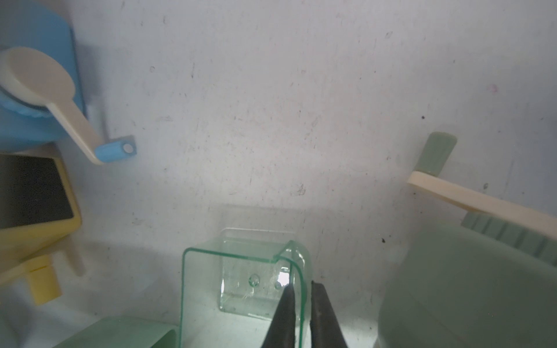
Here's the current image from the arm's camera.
Prompt: the depth at the spot at x=202, y=131? [centimetres] Tell me briefly.
Response: The scene depth at the spot at x=202, y=131 is 12.5 centimeters.

Prompt: Looking at this photo, what's the depth of the spot at x=180, y=232? [centimetres] Tell me briefly.
Response: The spot at x=180, y=232 is at a depth of 12.7 centimeters.

Prompt: How far away from the viewer does the spot at x=161, y=246 sit? [centimetres] Tell me briefly.
Response: The depth of the spot at x=161, y=246 is 12.9 centimeters.

Prompt: What's the range from the camera to the spot at x=83, y=275? [centimetres] Use a full sentence.
Response: Seen from the camera, the spot at x=83, y=275 lies at a depth of 13.8 centimeters.

Prompt: What distance separates the spot at x=180, y=232 from the spot at x=202, y=131? [centimetres] Use a full sentence.
Response: The straight-line distance between the spot at x=180, y=232 and the spot at x=202, y=131 is 6.3 centimeters.

Prompt: How far apart, point to point, are the spot at x=474, y=124 and the spot at x=121, y=259? [centimetres] Use a full sentence.
Response: From the spot at x=474, y=124 to the spot at x=121, y=259 it is 22.9 centimeters.

Prompt: Of the spot at x=121, y=259 and the spot at x=474, y=124, which one is farther from the camera? Use a full sentence.
Response: Between the spot at x=121, y=259 and the spot at x=474, y=124, the one that lies farther from the camera is the spot at x=121, y=259.

Prompt: Between the spot at x=161, y=246 and the spot at x=83, y=275, what's the distance? [centimetres] Use a full sentence.
Response: The Euclidean distance from the spot at x=161, y=246 to the spot at x=83, y=275 measures 6.6 centimeters.

